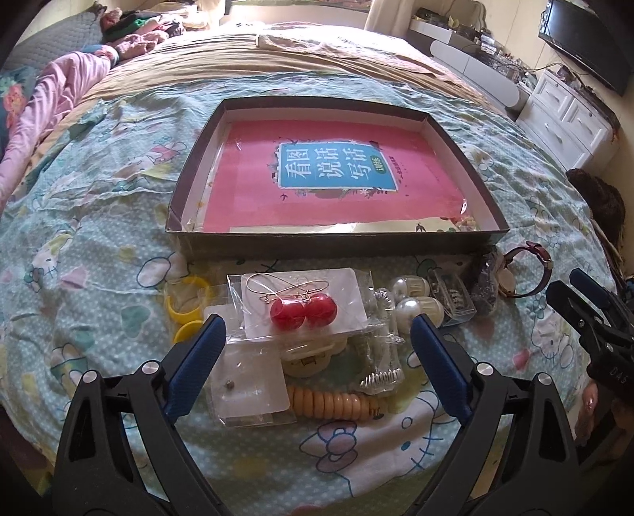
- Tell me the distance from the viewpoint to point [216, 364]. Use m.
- About 0.110 metres.
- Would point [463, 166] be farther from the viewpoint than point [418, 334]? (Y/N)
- Y.
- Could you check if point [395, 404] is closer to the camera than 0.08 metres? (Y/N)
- N.
